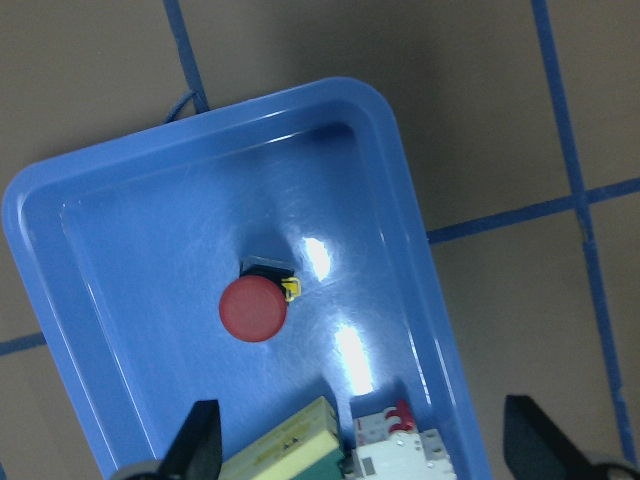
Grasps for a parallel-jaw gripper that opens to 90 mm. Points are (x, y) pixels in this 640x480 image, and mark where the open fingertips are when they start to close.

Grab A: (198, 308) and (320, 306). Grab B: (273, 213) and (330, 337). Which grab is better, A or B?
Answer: A

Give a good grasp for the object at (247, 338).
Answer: [[212, 276], [303, 314]]

